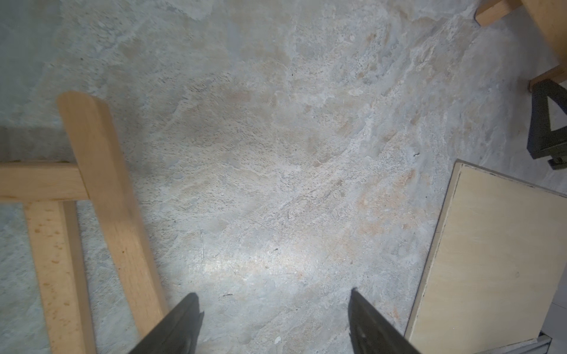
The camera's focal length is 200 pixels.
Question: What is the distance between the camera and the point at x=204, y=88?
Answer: Around 15.0 centimeters.

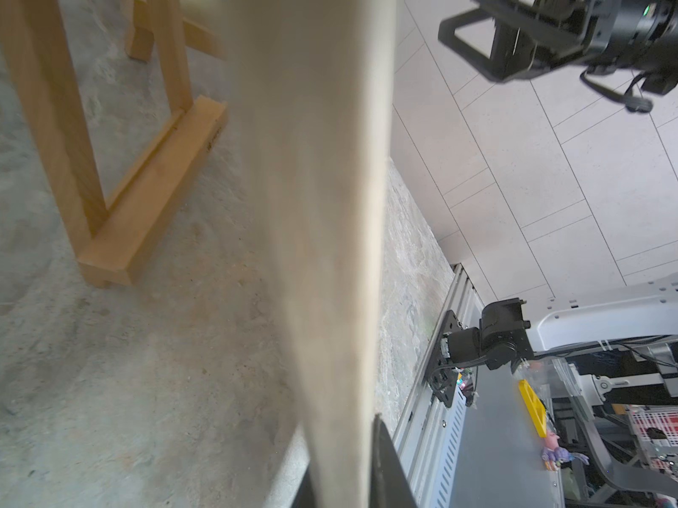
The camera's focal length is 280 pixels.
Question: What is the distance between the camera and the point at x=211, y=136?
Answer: Around 29.7 centimeters.

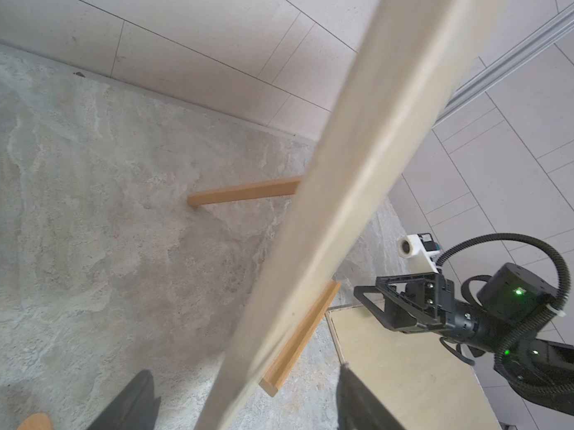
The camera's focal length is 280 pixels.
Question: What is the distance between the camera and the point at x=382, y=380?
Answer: Around 47.0 centimeters.

